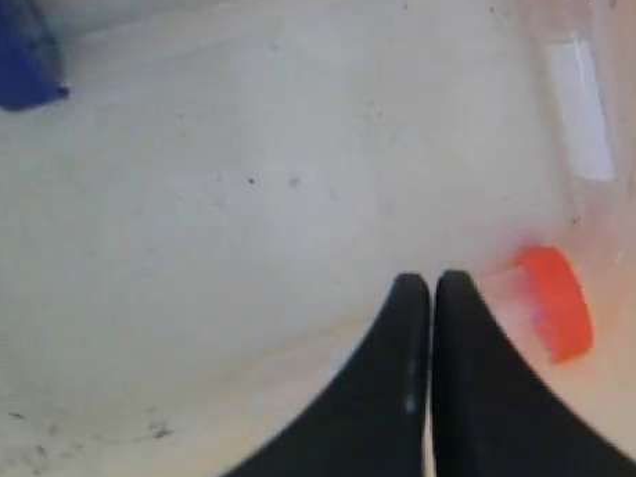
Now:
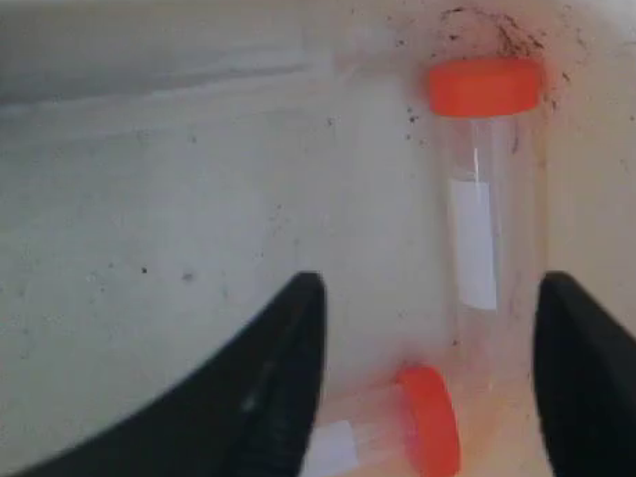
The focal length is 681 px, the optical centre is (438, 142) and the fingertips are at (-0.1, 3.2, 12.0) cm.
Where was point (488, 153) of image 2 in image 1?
[585, 15]
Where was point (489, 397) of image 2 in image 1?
[617, 268]
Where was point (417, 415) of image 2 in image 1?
[542, 296]
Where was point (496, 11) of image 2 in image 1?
out of view
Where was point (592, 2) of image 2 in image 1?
out of view
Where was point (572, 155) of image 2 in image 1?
out of view
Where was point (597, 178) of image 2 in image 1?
out of view
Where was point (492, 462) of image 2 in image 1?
[626, 335]
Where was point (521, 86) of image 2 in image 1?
out of view
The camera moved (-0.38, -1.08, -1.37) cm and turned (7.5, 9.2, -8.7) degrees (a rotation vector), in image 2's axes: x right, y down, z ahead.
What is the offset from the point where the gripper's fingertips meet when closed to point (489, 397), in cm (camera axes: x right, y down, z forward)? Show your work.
In image 1: (617, 268)
Lens distortion: small, but the parallax is too slight for a reliable depth
Depth by eye: about 23.8 cm
Right of the camera = (x - centre x) * depth / focal length = (489 - 438) * 23.8 / 681 = 1.8 cm
Down from the camera = (y - centre y) * depth / focal length = (397 - 142) * 23.8 / 681 = 8.9 cm
Offset = (right, down, depth) - fingertips = (1.8, 8.9, 23.8) - (-0.1, 3.2, 12.0) = (1.9, 5.7, 11.8) cm
Between the fingers? no
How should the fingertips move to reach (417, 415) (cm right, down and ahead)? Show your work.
In image 1: (542, 296)
Lens distortion: small, but the parallax is too slight for a reliable depth
Depth by eye: about 22.5 cm
Right of the camera = (x - centre x) * depth / focal length = (417 - 438) * 22.5 / 681 = -0.7 cm
Down from the camera = (y - centre y) * depth / focal length = (415 - 142) * 22.5 / 681 = 9.0 cm
Offset = (right, down, depth) - fingertips = (-0.7, 9.0, 22.5) - (-0.1, 3.2, 12.0) = (-0.6, 5.8, 10.5) cm
Between the fingers? no
